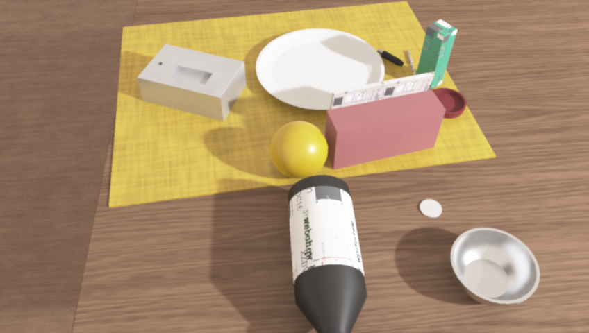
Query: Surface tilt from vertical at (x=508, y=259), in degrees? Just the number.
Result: 42
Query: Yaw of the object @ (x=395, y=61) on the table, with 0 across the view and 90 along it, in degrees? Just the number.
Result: 45
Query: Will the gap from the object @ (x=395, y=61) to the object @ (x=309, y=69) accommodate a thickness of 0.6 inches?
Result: No
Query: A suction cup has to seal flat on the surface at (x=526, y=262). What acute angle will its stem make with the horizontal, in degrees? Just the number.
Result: 18
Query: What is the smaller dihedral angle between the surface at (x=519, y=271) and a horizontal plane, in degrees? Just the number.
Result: 51
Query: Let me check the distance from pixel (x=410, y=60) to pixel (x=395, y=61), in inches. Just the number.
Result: 1.0
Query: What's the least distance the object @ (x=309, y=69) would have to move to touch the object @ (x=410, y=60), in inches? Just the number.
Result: 1.8
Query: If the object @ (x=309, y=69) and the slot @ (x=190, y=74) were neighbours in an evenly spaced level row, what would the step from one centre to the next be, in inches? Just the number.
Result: 7.1
